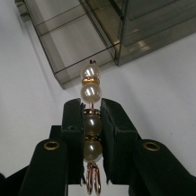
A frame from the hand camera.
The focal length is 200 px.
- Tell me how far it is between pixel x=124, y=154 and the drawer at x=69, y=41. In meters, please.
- 0.188 m
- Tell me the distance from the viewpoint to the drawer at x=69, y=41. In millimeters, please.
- 232 mm
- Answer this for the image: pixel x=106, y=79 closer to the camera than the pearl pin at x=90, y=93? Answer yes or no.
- no
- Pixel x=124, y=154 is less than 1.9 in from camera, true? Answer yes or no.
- no
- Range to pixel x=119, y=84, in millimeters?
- 211 mm
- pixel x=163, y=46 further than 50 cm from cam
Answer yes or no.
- no
